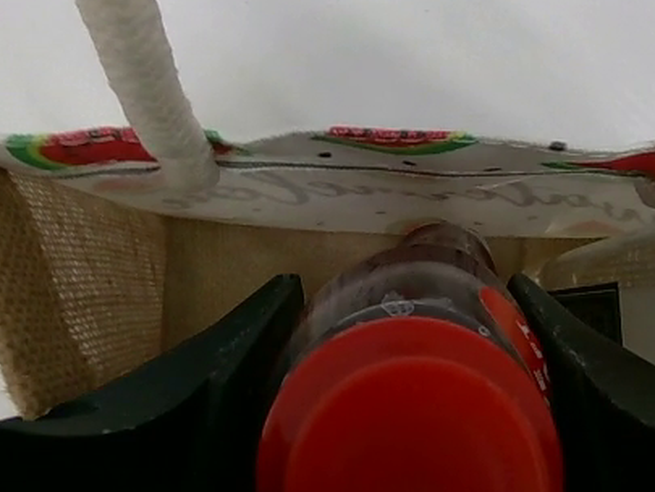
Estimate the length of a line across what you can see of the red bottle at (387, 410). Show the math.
True size ≈ 3.5 cm
Edge pixels: (270, 410), (549, 410)
Size in pixels = 549 − 270 = 279 px
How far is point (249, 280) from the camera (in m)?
0.248
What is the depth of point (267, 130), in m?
0.280
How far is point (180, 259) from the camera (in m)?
0.244
